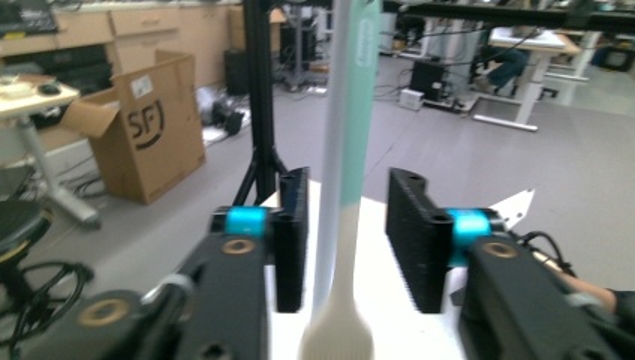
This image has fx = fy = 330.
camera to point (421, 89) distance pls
3352 millimetres
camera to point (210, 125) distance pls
2517 millimetres
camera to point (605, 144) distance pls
2677 millimetres
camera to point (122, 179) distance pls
1670 millimetres
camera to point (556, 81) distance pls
4397 millimetres
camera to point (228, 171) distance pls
2024 millimetres
